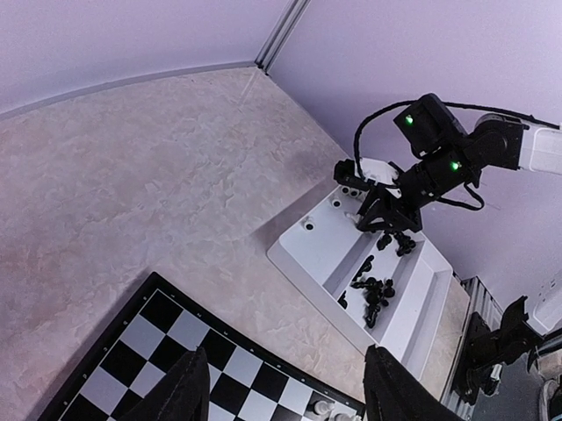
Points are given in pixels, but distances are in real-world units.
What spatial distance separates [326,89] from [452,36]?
0.308 meters

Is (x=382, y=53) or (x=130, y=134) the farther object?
(x=382, y=53)

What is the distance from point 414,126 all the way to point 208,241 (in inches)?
11.68

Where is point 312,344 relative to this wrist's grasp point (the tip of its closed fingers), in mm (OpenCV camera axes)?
(34, 106, 248)

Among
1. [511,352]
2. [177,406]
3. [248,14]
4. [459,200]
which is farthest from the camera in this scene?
[459,200]

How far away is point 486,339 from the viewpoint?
427 millimetres

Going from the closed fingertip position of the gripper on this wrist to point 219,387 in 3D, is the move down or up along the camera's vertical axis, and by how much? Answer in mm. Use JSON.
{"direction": "down", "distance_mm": 111}

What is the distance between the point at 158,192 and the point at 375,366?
336 millimetres

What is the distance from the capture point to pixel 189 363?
0.082m

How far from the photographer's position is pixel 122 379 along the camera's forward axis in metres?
0.214

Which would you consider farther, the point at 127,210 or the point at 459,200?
the point at 459,200

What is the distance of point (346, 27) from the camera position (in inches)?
22.62

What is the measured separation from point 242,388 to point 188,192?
0.789ft

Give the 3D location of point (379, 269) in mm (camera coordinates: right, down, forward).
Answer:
(153, 92, 465)

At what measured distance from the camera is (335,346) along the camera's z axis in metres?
0.354

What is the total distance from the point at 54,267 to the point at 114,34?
1.138ft

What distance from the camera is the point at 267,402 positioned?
262 mm

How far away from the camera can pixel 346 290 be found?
0.407m

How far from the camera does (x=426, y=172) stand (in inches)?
15.11

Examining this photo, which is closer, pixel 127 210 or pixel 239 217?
pixel 127 210

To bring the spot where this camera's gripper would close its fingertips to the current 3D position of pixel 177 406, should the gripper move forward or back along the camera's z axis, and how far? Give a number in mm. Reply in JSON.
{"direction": "back", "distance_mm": 27}

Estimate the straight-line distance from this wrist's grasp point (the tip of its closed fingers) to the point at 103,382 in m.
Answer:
0.209

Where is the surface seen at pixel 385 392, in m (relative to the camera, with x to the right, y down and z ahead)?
(0.029, 0.050, 0.073)

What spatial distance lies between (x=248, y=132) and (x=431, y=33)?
403 mm

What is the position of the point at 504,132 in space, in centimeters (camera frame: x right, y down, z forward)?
(25.8, -9.2, 28.8)

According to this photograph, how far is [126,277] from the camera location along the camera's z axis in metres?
0.283

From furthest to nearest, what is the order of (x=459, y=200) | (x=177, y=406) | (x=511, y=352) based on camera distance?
(x=459, y=200), (x=511, y=352), (x=177, y=406)
